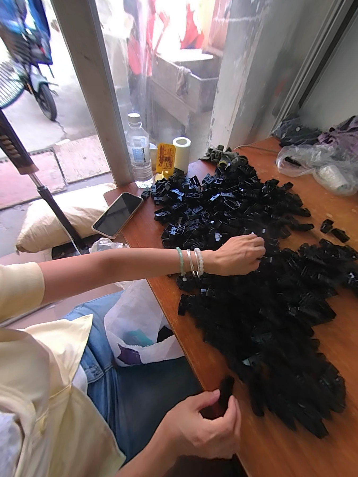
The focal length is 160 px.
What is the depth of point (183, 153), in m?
0.559
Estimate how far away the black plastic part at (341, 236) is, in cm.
49.3
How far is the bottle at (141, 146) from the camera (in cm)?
49.5
